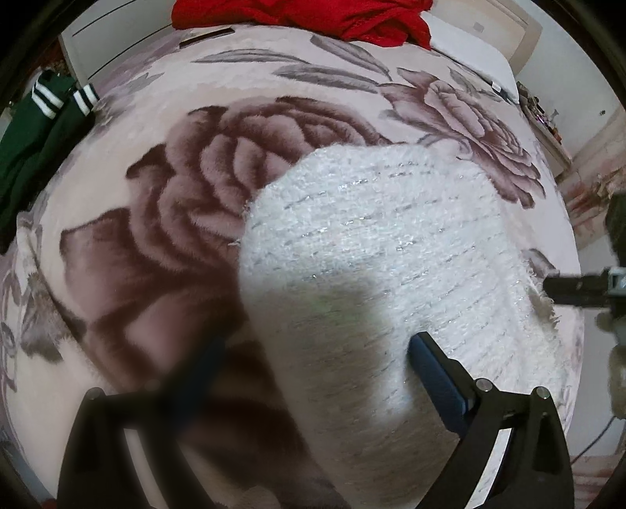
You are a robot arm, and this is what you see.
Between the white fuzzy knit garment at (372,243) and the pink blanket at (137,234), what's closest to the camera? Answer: the white fuzzy knit garment
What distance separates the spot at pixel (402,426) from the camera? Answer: 11.7 cm
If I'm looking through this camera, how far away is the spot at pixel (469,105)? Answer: 40.6 cm
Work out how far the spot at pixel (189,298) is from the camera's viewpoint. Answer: 16.8 cm
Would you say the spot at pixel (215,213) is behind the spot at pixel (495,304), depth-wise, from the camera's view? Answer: yes
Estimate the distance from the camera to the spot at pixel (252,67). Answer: 29.7 cm
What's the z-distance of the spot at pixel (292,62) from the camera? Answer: 32.2 cm
